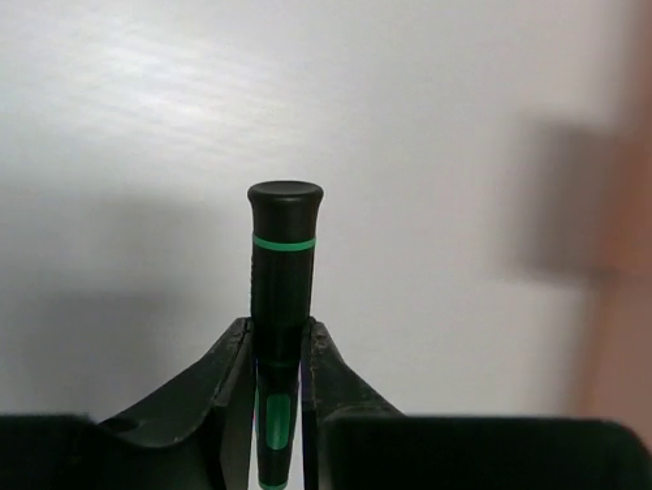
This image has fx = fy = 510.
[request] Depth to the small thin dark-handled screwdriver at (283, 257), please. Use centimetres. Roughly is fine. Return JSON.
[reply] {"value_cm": 12}
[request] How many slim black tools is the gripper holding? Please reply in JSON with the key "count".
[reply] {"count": 1}
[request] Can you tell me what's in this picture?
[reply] A black gripper is holding a slim black tool handle with green accents, which looks like a small screwdriver, in front of a blurry pale surface with something orange-brown along the right edge.
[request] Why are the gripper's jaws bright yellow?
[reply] They're not yellow; they're black.
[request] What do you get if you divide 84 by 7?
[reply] Dividing 84 by 7 gives 12.
